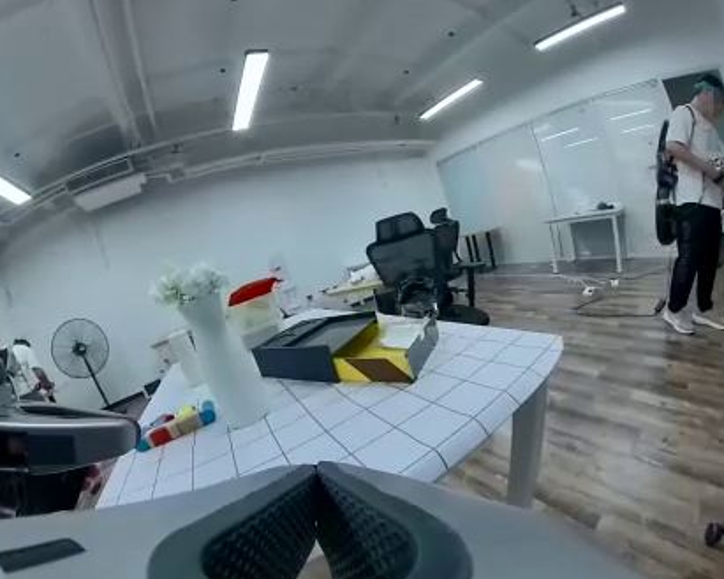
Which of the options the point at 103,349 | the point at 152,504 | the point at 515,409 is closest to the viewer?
the point at 152,504

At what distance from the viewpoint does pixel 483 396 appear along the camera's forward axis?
33.4 cm

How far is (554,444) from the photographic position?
0.954m

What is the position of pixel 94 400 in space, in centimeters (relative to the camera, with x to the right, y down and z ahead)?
(-367.0, 142.0, 236.1)

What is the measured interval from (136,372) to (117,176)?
2625mm

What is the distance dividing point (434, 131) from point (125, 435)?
263.03 inches

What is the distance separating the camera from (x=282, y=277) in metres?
4.017

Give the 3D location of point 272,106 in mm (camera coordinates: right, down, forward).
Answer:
(-1325, -2977, 3767)

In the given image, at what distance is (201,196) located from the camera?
349.6 cm

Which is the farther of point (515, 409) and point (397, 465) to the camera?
point (515, 409)

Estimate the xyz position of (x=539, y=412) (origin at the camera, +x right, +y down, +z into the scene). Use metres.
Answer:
(0.348, 0.221, 0.436)

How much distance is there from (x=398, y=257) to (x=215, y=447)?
5.634 feet

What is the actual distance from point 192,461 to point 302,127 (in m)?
4.831

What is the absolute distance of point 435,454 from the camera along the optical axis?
257mm

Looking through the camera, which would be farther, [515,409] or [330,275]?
[330,275]

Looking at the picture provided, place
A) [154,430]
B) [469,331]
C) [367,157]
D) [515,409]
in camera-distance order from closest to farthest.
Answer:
1. [515,409]
2. [154,430]
3. [469,331]
4. [367,157]

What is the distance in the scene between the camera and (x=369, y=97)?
4506 mm

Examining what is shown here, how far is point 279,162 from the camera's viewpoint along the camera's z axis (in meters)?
4.186

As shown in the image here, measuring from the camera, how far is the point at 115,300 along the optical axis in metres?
2.730

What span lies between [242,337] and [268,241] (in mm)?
3431

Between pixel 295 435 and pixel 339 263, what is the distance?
168.34 inches

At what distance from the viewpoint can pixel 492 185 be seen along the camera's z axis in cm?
475.5

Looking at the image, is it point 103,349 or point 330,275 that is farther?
point 330,275
